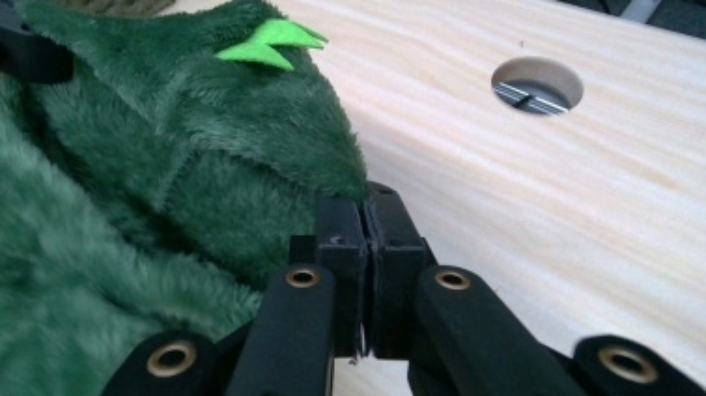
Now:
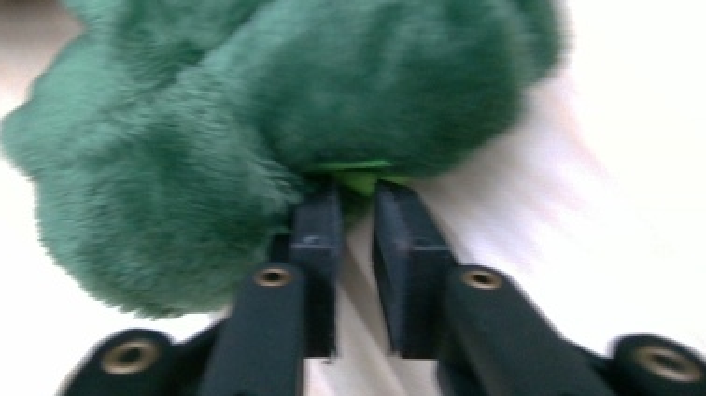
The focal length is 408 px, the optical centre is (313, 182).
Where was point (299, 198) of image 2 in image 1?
moved
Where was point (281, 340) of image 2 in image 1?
on the gripper
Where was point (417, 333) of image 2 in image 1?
on the gripper
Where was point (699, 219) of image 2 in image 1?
out of view
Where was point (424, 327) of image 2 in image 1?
on the gripper
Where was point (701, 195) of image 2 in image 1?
out of view
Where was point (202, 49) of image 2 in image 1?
moved
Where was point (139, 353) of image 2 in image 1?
on the gripper
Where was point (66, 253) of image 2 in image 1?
out of view
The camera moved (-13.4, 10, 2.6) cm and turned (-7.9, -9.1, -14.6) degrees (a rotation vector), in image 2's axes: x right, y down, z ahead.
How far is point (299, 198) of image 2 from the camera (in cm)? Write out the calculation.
Same point in image 1: it moved, so can't triangulate
Depth ≈ 9.2 cm
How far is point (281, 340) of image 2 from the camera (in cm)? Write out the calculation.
Same point in image 1: it moves with the camera, so can't triangulate
Depth ≈ 5.5 cm
